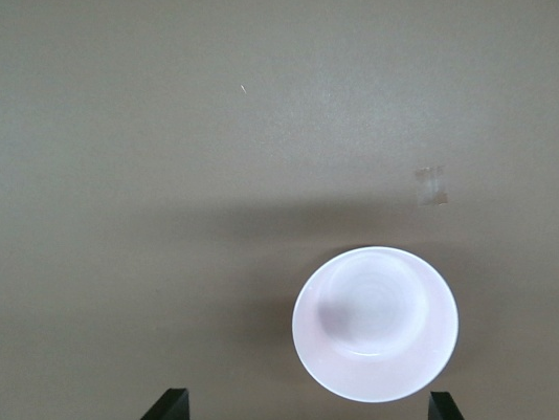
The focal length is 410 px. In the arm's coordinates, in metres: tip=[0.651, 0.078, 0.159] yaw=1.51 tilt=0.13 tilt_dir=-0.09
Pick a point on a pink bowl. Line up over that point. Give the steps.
Pink bowl: at (375, 325)
Spot straight below the gripper: (323, 281)
Offset right in the picture ≈ 0.042 m
Offset up in the picture ≈ -0.042 m
Picture right, in the arm's axes = (cos(yaw), sin(yaw)) = (cos(1.51), sin(1.51)) = (0.061, 0.998)
Picture up, in the arm's axes = (-sin(yaw), cos(yaw)) = (-0.998, 0.061)
Move = offset right × picture right + offset up × picture up = 0.042 × (0.061, 0.998) + (-0.042) × (-0.998, 0.061) = (0.044, 0.039) m
New position = tip + move = (0.651, 0.078) + (0.044, 0.039) = (0.695, 0.117) m
Length of the move = √(0.044² + 0.039²) = 0.059 m
Lined up already (within 0.02 m)? 0.059 ≥ 0.02, so no
